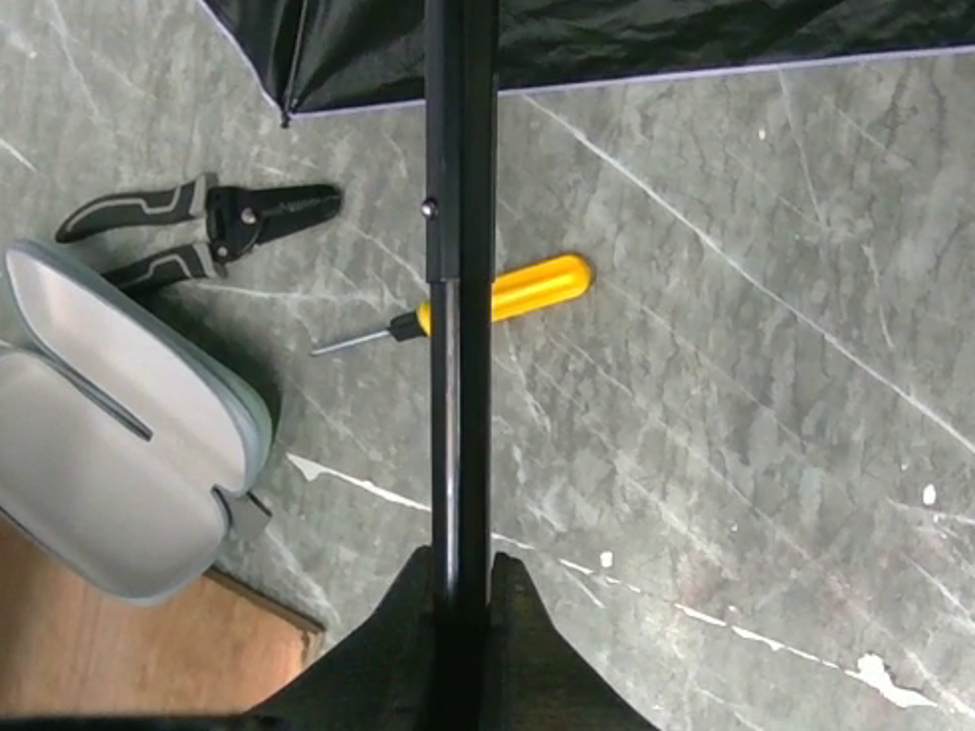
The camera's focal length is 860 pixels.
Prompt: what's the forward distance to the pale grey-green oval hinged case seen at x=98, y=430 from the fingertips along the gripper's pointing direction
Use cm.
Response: 23.4cm

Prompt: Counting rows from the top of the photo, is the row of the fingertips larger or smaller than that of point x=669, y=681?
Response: Smaller

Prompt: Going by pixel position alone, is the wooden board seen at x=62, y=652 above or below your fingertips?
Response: Below

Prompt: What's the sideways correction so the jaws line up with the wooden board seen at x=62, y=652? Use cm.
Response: Left 25.3cm

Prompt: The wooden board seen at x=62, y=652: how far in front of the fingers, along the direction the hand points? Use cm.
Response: 14.3cm

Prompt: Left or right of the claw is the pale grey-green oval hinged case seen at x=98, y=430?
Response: Left

